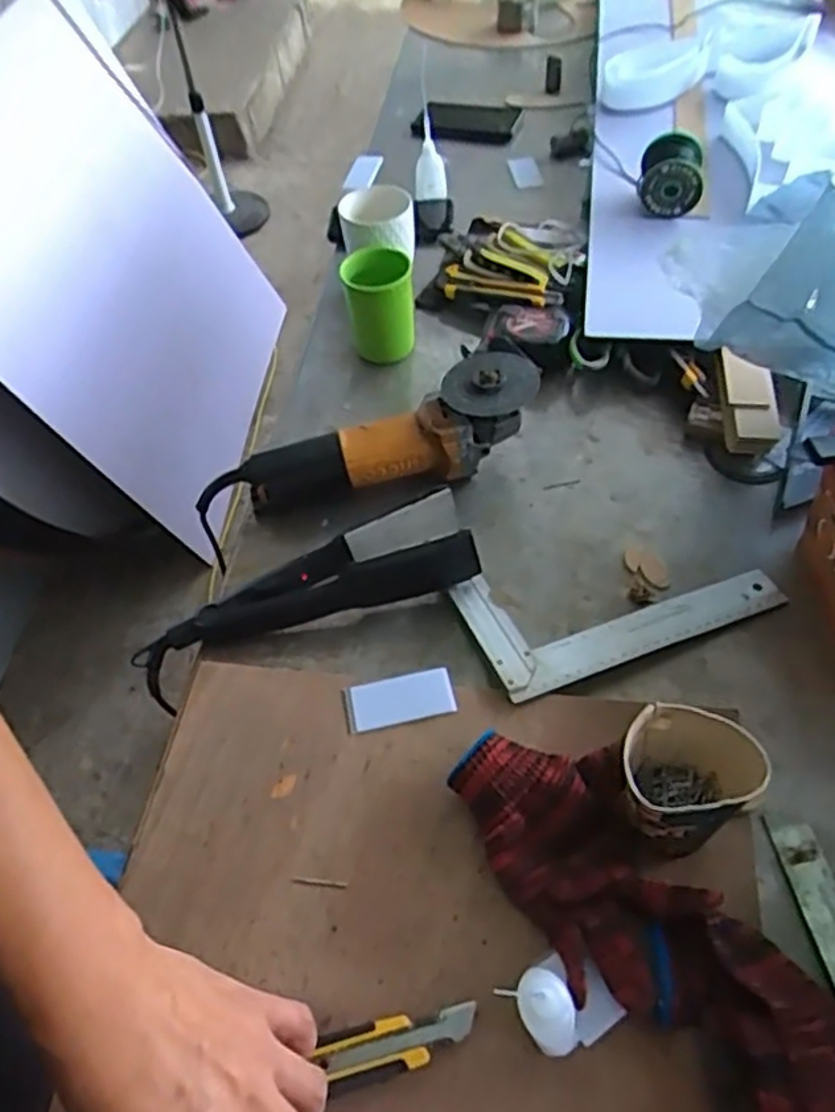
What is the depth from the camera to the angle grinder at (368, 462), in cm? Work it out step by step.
Opposite edges: (207, 537), (540, 383)
Actual size parallel to the image plane ≈ 35.2 cm
Size in the image = √((540 - 207)² + (537 - 383)²) = 367 px
Focal length ≈ 790 px
Distance = focal length × actual size / size in the image = 790 × 35.2 / 367 = 75.8 cm
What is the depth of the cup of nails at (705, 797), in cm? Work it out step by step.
Opposite edges: (686, 705), (686, 855)
Actual size parallel to the image plane ≈ 9.8 cm
Size in the image = 855 - 705 = 150 px
Distance = focal length × actual size / size in the image = 790 × 9.8 / 150 = 51.6 cm
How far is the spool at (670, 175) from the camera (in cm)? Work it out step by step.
Opposite edges: (670, 132), (670, 219)
Actual size parallel to the image plane ≈ 10.3 cm
Size in the image = 219 - 132 = 87 px
Distance = focal length × actual size / size in the image = 790 × 10.3 / 87 = 93.5 cm
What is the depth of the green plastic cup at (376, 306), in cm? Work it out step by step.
Opposite edges: (369, 246), (396, 363)
Actual size parallel to the image plane ≈ 13.2 cm
Size in the image = √((396 - 369)² + (363 - 246)²) = 120 px
Distance = focal length × actual size / size in the image = 790 × 13.2 / 120 = 86.9 cm
